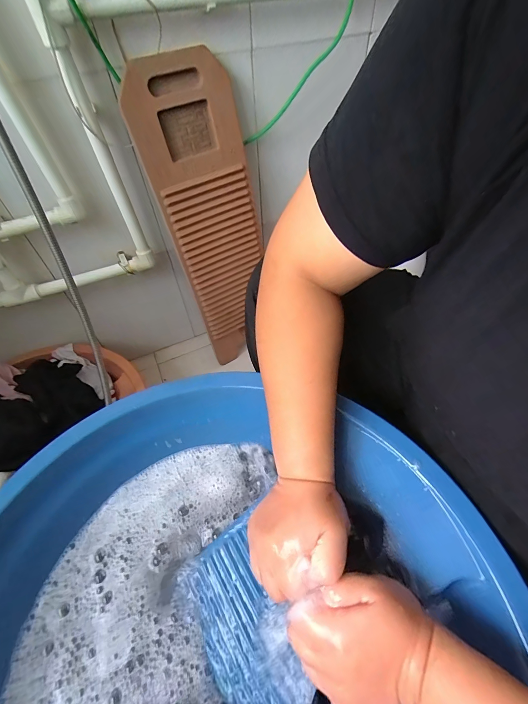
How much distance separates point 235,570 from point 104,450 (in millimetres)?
196

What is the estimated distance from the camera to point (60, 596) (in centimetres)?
32.5

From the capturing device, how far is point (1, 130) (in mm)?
383

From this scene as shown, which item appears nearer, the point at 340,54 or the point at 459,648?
the point at 459,648

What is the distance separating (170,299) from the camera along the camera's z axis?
2.850 feet

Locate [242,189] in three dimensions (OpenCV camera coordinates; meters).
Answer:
(-0.044, -0.337, 0.647)

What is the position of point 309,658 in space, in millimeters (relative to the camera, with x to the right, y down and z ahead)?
(34, 225, 230)

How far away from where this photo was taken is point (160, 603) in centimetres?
32.1

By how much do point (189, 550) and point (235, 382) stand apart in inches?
7.63

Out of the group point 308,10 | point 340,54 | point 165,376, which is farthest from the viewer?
point 165,376

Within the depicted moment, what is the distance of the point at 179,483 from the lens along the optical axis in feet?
1.275

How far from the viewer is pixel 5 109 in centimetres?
46.7

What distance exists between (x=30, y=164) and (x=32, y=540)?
0.605 m

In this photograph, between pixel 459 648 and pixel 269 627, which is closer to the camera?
pixel 459 648

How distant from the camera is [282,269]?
28.4cm

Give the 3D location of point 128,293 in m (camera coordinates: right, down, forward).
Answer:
(-0.342, -0.148, 0.790)

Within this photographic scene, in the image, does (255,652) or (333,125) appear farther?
(255,652)

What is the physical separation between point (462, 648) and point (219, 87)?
786mm

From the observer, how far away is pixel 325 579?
0.230 metres

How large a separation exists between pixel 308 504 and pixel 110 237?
0.658 m

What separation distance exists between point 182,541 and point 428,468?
276 millimetres

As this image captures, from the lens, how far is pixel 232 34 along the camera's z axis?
0.512 metres

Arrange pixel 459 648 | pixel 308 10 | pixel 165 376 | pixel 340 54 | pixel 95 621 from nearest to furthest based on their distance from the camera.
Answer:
pixel 459 648 < pixel 95 621 < pixel 308 10 < pixel 340 54 < pixel 165 376
